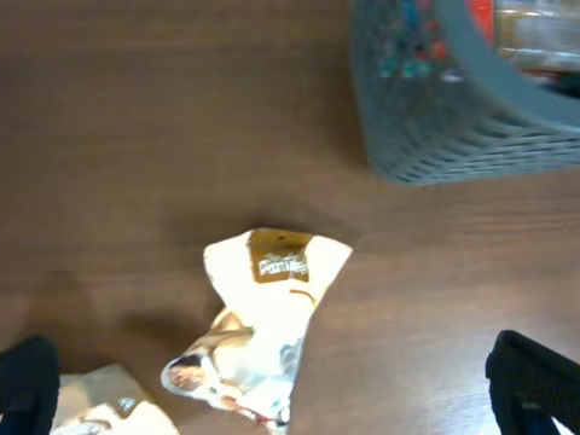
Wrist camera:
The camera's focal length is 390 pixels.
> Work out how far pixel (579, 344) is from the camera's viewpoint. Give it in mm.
447 mm
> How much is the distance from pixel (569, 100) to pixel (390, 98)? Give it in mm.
156 mm
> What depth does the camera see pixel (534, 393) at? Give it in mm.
81 mm
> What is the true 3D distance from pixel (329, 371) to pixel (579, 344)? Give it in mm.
295 mm
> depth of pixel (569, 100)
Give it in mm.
183 mm
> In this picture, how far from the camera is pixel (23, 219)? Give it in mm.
418 mm
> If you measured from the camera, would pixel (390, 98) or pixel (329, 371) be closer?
pixel (390, 98)
